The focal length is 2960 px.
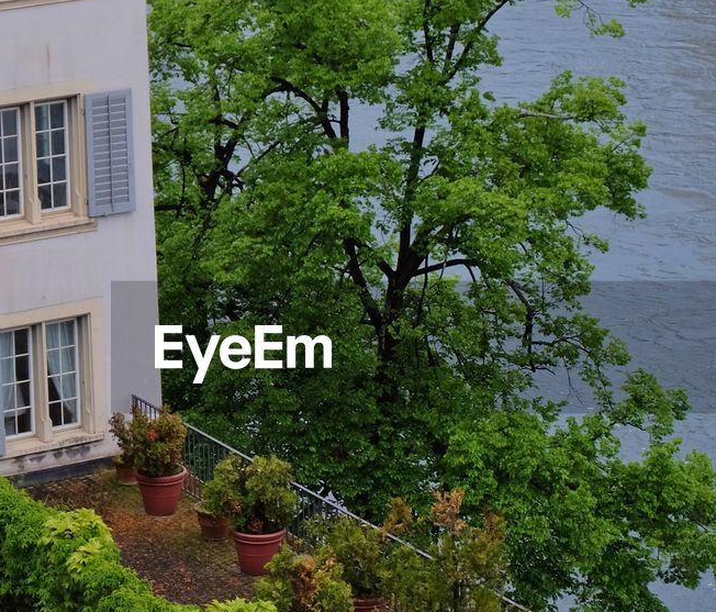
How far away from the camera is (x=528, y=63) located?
71.8m

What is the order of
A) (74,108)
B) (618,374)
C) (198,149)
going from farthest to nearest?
(618,374)
(198,149)
(74,108)

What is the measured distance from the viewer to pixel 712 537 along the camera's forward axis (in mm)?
38803

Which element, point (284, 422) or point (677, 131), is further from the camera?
point (677, 131)

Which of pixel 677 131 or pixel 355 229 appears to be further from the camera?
pixel 677 131

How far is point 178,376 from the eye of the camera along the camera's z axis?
138ft

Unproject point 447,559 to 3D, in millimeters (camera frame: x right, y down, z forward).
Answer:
(907, 2571, 29997)

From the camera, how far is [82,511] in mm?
29662

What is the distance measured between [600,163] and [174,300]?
672cm

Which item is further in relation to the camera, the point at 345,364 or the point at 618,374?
the point at 618,374

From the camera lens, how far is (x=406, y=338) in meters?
40.9

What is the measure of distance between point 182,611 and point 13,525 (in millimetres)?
2162

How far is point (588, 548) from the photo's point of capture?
3787 cm

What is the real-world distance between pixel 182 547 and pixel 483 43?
10.3 m

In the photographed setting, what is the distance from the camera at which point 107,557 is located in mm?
29003

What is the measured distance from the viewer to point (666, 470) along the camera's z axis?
3871 centimetres

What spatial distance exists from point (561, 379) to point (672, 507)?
1706 cm

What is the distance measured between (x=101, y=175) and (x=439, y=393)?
295 inches

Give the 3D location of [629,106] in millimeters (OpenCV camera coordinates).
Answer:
(6434, -4731, 70281)

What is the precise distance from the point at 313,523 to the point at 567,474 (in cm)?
616

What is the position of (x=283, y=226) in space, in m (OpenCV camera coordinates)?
(-0.99, -1.06, 39.60)

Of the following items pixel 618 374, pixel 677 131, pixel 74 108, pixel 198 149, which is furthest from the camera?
pixel 677 131

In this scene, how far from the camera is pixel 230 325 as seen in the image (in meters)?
41.2
